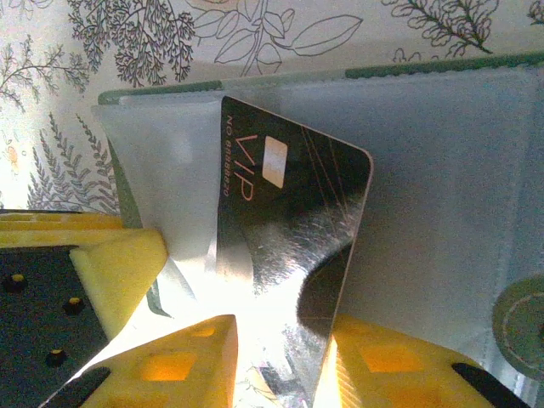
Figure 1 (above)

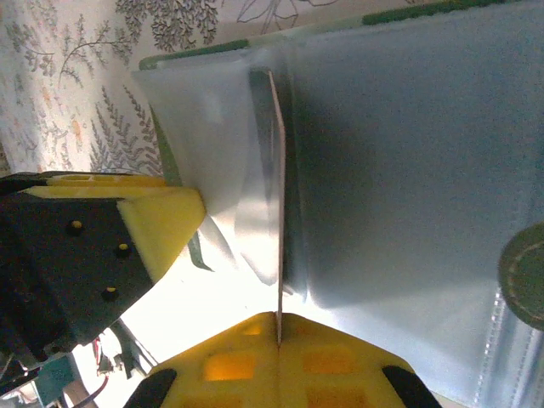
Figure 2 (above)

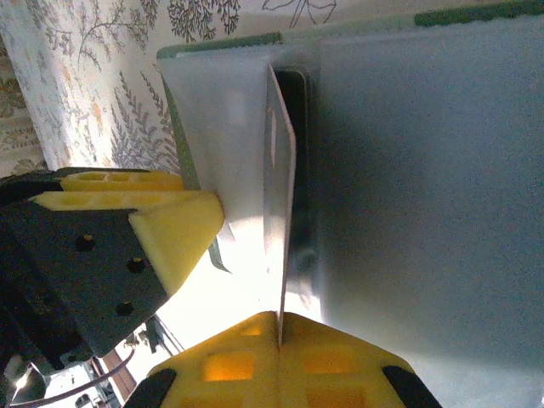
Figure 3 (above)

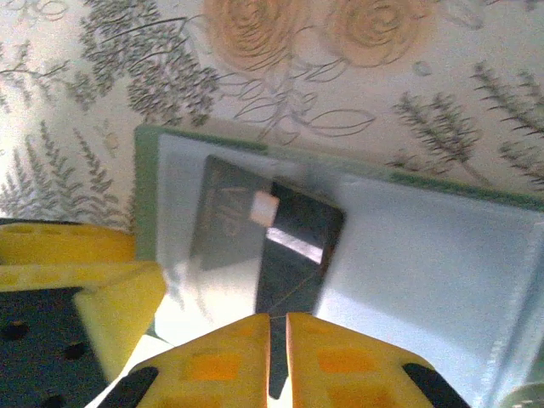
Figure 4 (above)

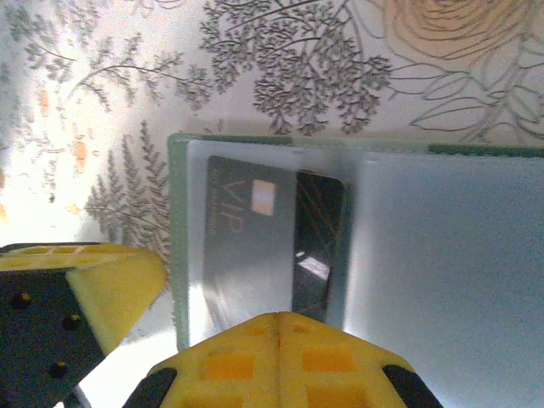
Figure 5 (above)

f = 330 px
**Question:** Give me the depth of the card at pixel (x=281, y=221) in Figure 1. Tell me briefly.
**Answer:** I'd estimate 8.8 centimeters.

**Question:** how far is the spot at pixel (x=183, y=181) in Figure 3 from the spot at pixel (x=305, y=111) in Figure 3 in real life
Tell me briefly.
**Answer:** ~7.3 centimeters

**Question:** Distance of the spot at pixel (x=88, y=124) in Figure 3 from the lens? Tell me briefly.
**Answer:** Around 27.6 centimeters.

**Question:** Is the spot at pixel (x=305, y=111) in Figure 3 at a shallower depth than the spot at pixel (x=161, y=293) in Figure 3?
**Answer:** yes

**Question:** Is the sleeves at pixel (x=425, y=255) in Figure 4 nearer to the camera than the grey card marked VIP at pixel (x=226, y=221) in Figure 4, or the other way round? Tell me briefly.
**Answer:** That's the sleeves.

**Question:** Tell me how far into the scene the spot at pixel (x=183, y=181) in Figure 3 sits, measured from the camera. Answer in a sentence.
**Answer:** The spot at pixel (x=183, y=181) in Figure 3 sits about 14.7 centimeters away.

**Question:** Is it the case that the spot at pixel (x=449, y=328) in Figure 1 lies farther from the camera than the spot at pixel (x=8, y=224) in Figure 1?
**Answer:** no

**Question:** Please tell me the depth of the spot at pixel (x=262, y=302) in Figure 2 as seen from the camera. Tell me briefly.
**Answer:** I'd estimate 15.7 centimeters.

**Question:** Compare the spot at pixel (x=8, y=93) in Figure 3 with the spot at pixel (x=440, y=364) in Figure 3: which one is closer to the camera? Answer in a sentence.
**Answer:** The spot at pixel (x=440, y=364) in Figure 3 is closer to the camera.

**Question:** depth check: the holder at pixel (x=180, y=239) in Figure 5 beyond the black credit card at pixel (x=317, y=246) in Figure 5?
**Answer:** yes

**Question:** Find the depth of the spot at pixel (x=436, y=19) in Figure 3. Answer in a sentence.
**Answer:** The camera is 6.6 centimeters from the spot at pixel (x=436, y=19) in Figure 3.

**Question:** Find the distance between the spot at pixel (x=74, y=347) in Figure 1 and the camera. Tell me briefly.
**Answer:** Estimated at 10.6 centimeters.

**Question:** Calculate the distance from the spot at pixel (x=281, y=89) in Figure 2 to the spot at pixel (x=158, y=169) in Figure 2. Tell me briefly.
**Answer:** Somewhere around 10.5 centimeters.

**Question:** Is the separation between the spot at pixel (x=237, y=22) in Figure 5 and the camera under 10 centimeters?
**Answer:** no

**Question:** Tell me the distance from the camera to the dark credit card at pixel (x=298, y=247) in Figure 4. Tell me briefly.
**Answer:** I'd estimate 10.8 centimeters.

